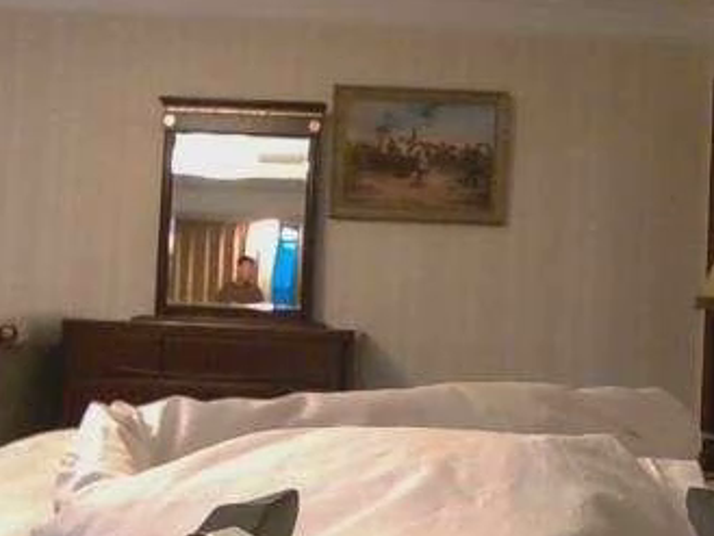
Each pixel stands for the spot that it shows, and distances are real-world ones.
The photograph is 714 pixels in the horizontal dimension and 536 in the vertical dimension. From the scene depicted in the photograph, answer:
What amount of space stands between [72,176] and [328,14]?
1289 mm

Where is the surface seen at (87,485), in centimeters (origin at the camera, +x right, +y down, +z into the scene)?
(-16.0, 13.0, 52.6)

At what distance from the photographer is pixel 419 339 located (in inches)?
143.41

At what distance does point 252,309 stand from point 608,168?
1.631 meters

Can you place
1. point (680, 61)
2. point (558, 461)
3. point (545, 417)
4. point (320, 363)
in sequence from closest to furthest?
point (558, 461) < point (545, 417) < point (320, 363) < point (680, 61)

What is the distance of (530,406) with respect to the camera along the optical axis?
1028 millimetres

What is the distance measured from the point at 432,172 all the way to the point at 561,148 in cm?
55.9

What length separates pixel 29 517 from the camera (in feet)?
3.763

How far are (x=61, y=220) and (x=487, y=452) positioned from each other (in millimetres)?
3595

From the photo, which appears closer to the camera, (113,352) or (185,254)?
(113,352)

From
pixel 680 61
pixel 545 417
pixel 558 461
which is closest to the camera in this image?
pixel 558 461

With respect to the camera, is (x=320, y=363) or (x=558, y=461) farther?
(x=320, y=363)

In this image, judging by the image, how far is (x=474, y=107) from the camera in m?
3.688

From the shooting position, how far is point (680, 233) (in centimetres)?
357.8

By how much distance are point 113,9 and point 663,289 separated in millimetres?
2632

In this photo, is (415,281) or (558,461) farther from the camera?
(415,281)

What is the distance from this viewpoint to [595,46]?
366.3 centimetres

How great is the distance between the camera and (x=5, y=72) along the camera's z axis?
12.643 ft

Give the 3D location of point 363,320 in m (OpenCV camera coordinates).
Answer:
(0.031, 0.223, 3.668)

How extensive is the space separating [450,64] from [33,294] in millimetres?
2019

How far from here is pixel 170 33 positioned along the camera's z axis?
3.810 meters

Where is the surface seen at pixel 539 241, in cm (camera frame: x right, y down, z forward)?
(77.9, -11.1, 362.8)

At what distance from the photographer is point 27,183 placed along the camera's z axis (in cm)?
381.3
